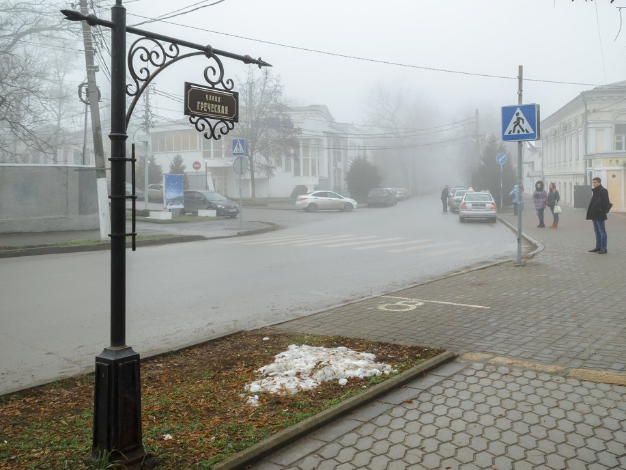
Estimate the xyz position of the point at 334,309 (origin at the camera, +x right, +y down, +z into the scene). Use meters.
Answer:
(0.31, 1.03, 7.83)

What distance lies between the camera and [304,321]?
7.14 metres

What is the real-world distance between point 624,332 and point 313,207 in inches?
1350

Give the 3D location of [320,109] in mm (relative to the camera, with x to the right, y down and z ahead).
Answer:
(887, -14147, 63977)

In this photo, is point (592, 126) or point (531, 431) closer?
point (531, 431)

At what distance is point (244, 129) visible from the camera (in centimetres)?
4878

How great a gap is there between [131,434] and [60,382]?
77.5 inches

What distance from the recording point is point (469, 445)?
361 cm

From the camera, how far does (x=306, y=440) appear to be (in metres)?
3.79

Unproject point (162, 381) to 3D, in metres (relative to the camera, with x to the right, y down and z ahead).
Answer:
(-1.28, 1.24, 4.92)

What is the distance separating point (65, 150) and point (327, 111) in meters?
32.7

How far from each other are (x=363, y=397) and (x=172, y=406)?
1434 millimetres

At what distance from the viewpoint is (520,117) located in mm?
11536

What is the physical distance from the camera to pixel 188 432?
12.6 feet

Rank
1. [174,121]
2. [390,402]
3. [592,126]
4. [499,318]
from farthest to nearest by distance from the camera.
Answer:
1. [174,121]
2. [592,126]
3. [499,318]
4. [390,402]

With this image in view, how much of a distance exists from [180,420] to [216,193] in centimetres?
3142

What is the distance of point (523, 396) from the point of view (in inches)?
172

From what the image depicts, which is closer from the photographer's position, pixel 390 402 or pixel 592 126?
pixel 390 402

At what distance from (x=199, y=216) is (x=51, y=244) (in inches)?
591

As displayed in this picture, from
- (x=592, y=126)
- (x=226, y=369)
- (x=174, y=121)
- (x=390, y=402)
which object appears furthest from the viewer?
(x=174, y=121)

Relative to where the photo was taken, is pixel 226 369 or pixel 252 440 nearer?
pixel 252 440

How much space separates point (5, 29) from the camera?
25.9m

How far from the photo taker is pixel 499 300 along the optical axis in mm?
8195
